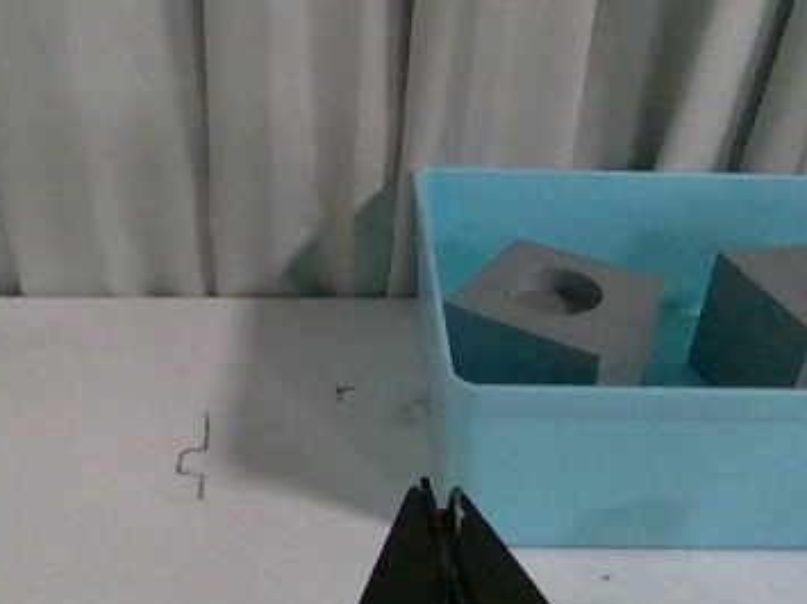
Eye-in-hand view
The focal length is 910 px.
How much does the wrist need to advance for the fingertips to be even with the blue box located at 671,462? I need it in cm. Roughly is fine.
24

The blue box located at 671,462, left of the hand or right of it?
right

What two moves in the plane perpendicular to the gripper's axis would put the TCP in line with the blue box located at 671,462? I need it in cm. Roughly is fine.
right 14, then down 19

